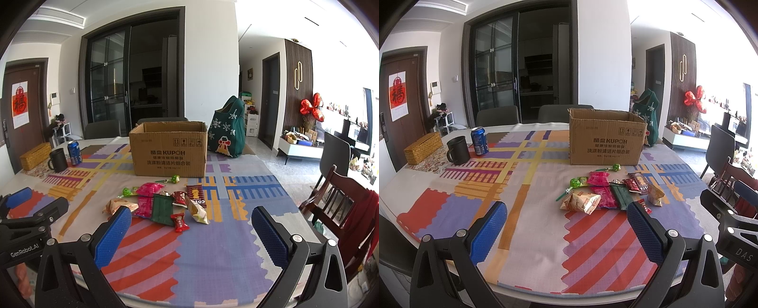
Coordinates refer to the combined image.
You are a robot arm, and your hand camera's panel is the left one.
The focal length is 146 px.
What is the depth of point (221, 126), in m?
0.57
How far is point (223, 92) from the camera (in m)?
1.45
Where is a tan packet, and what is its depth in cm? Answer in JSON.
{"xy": [197, 210], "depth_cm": 26.6}
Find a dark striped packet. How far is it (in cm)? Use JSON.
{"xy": [195, 193], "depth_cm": 38.0}
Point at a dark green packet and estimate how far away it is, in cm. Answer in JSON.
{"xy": [162, 209], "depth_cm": 31.5}
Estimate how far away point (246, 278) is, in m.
0.17
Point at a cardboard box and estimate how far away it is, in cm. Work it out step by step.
Location: (170, 151)
Opposite edges: (130, 149), (207, 149)
Size in the image = 207 - 130 = 77 px
Real size: about 23.2 cm
Distance = focal length * real size / size in the image = 146 * 23.2 / 77 = 44.0 cm
